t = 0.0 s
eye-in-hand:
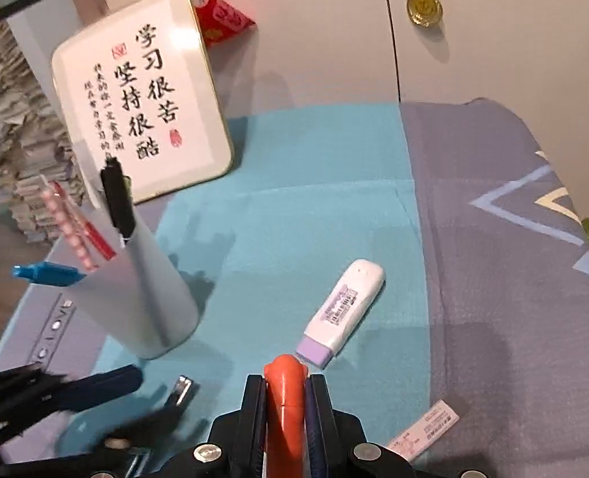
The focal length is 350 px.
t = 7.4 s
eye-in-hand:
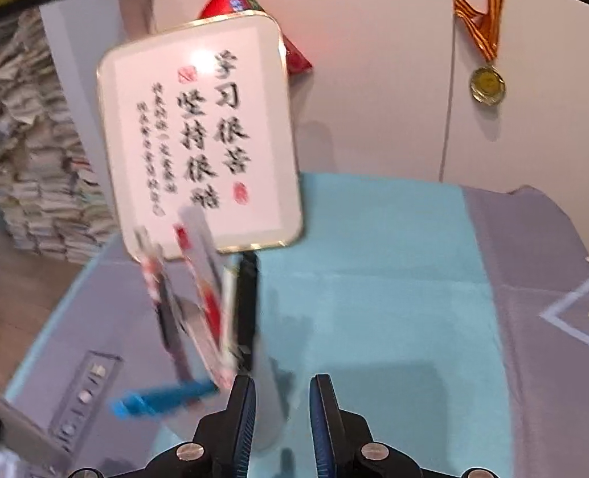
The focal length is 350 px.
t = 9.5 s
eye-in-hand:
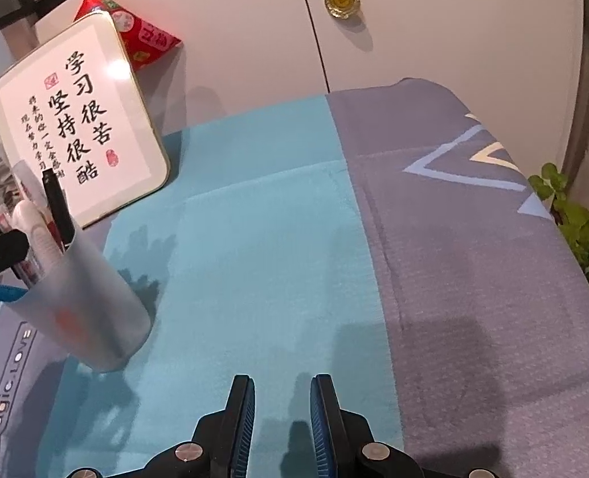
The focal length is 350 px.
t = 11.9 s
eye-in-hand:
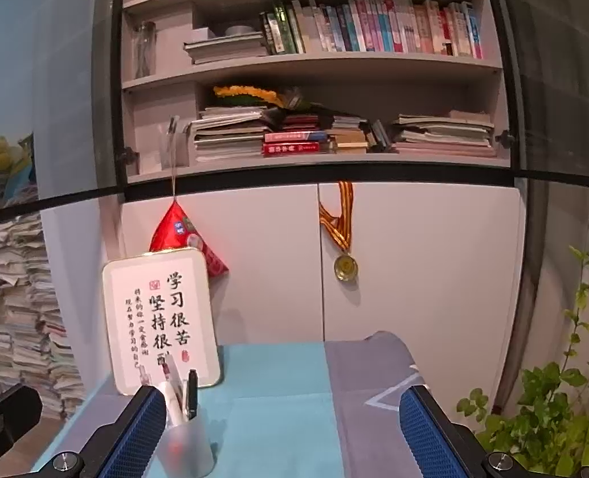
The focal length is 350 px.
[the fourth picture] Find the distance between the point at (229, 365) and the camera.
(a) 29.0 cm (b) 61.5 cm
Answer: (b) 61.5 cm
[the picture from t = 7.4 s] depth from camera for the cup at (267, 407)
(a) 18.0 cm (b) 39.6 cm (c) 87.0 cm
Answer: (a) 18.0 cm
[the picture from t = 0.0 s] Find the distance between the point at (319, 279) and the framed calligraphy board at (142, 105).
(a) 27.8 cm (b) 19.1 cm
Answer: (a) 27.8 cm
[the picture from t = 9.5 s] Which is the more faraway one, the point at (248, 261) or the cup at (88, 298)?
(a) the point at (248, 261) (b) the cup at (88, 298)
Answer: (a) the point at (248, 261)
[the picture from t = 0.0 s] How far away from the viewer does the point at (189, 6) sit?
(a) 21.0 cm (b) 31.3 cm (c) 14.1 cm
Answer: (b) 31.3 cm
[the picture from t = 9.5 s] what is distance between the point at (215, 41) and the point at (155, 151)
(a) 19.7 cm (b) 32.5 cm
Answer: (b) 32.5 cm
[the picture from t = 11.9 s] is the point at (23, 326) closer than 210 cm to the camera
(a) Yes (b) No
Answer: (a) Yes
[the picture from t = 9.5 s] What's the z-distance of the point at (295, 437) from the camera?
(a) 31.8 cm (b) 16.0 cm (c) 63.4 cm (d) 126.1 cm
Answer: (b) 16.0 cm
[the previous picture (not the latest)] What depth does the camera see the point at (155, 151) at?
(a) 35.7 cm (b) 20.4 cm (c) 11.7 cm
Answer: (a) 35.7 cm
